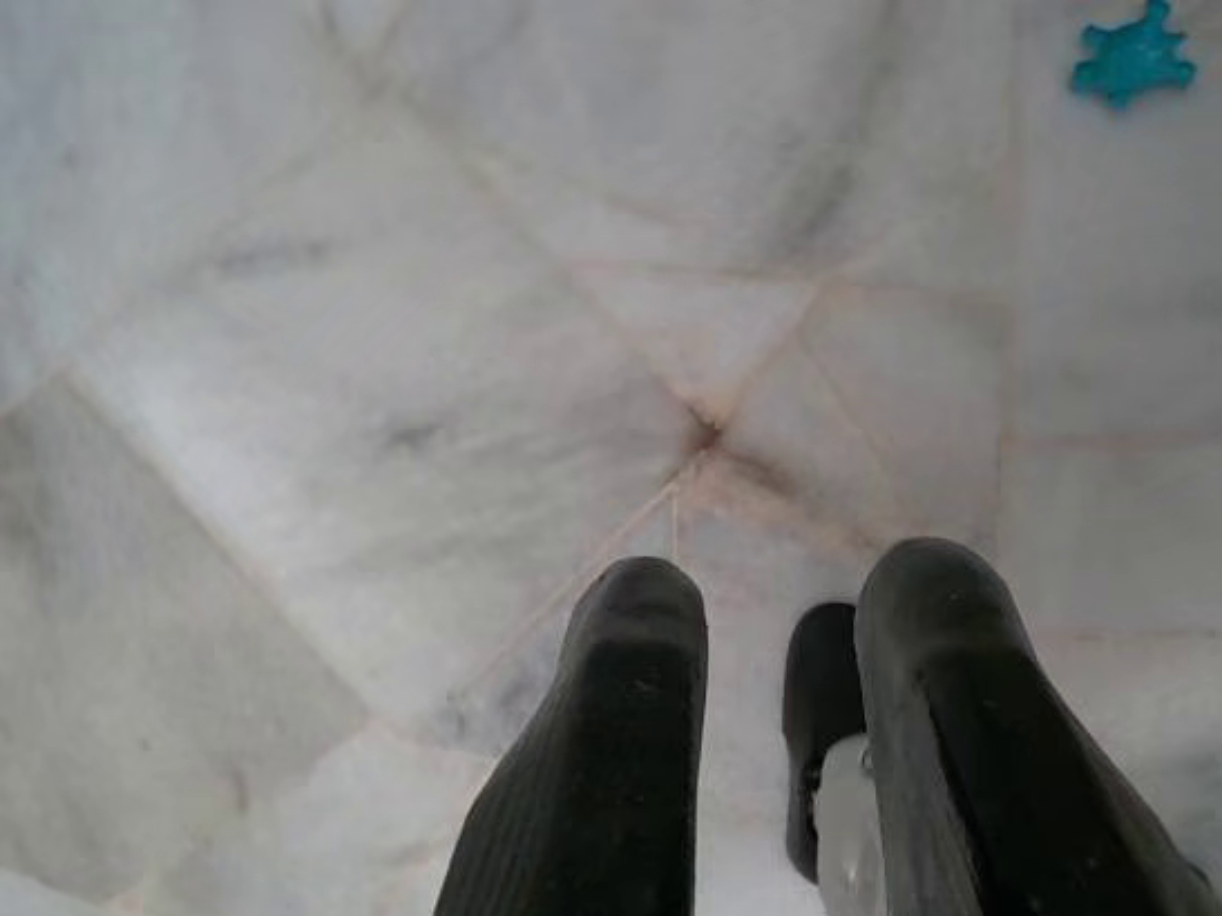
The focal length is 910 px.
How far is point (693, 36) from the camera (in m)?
0.68
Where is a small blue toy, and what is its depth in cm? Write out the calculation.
Location: (1133, 61)
Edge pixels: (1071, 81), (1184, 37)
Span in pixels = √((1184 − 1071)² + (81 − 37)²) = 121 px
Actual span ≈ 9.1 cm
Depth = focal length × actual span / span in pixels = 910 × 9.1 / 121 = 68.4 cm
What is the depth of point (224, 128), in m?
0.67
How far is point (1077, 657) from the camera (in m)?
0.66
